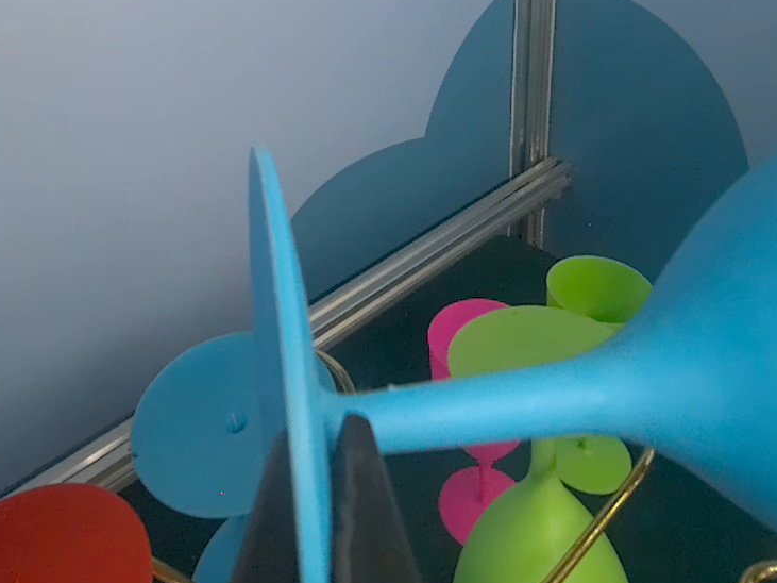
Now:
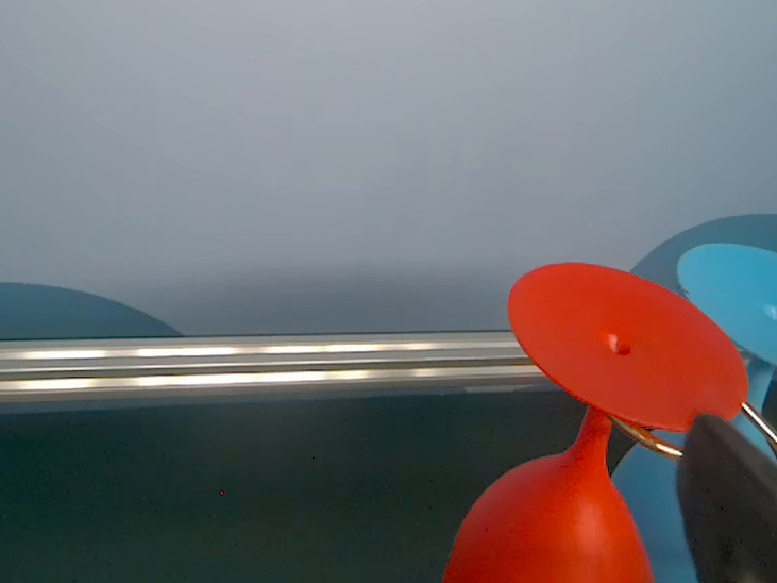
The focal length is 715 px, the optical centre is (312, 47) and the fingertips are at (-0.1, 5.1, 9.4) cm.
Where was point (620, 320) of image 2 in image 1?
[9, 582]
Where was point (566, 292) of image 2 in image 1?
out of view
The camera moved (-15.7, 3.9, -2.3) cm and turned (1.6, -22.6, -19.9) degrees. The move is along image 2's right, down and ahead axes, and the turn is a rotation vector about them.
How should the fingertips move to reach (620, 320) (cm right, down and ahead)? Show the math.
In image 1: (9, 582)
Lens distortion: small
With the camera's turn undone = (9, 582) rotated by (-1.6, 22.6, 19.9) degrees = (154, 470)
Disparity in x = 154 - 620 = -466 px
Pixels from centre = 154 - 312 = -158 px
Depth = (focal length × move right - pixels from centre × move ahead) / disparity = (715 × (-15.7) - (-158) × (-2.3)) / (-466) = (-11225.5 - 363.4) / (-466) = -11588.9 / (-466) = 24.9 cm
Right of the camera ≈ 10.7 cm
Down from the camera ≈ 8.8 cm
Offset = (right, down, depth) - fingertips = (10.7, 8.8, 24.9) - (-0.1, 5.1, 9.4) = (10.8, 3.7, 15.5) cm
Between the fingers? no
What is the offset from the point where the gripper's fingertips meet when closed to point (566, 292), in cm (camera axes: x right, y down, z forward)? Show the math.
In image 1: out of view, so can't triangulate
Depth by eye ≈ 25.8 cm
Right of the camera ≈ 9.1 cm
Down from the camera ≈ 8.2 cm
Offset = (right, down, depth) - fingertips = (9.1, 8.2, 25.8) - (-0.1, 5.1, 9.4) = (9.2, 3.1, 16.4) cm
Between the fingers? no
